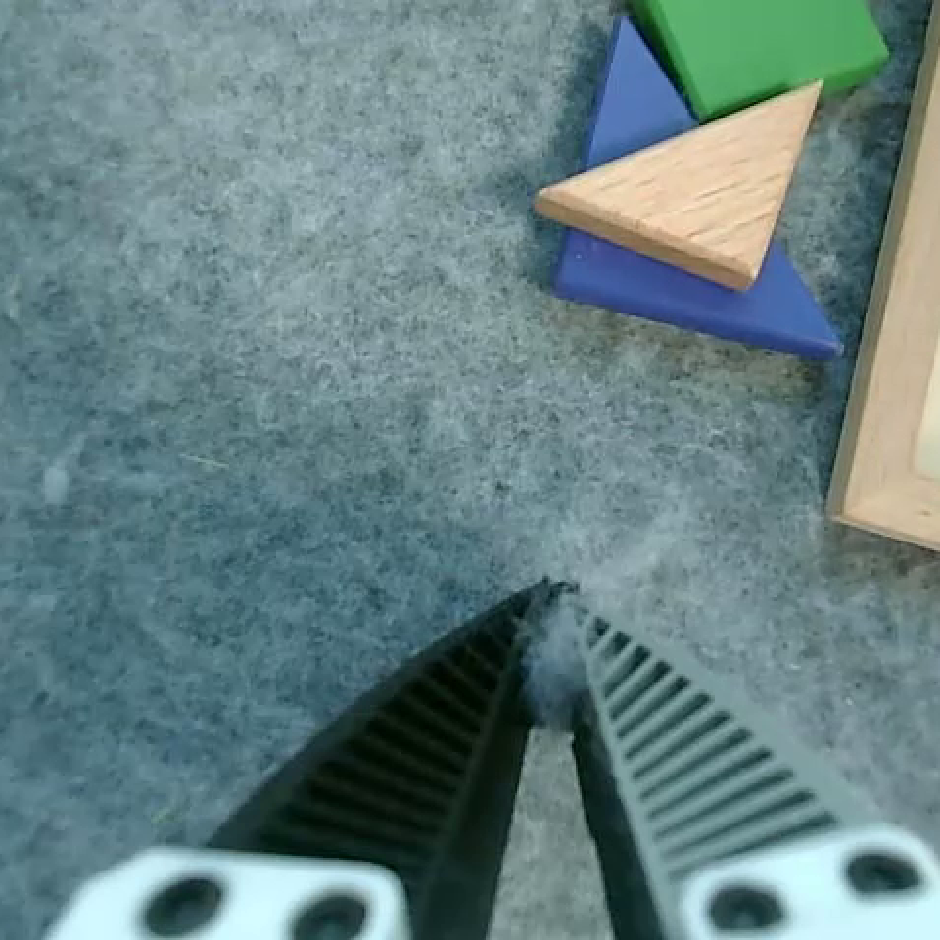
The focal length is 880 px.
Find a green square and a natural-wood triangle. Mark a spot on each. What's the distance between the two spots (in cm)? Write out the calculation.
Green square: pixel (760, 46), depth ≈ 14.5 cm
Natural-wood triangle: pixel (692, 185), depth ≈ 13.2 cm
Gap across the image ≈ 3.0 cm
Depth gap = 14.5 - 13.2 = 1.3 cm
Distance = sqrt(gap across the image^2 + depth gap^2) = sqrt(3.0^2 + 1.3^2) = 3.3 cm
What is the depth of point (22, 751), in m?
0.129
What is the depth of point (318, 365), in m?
0.141
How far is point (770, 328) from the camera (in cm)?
13.9
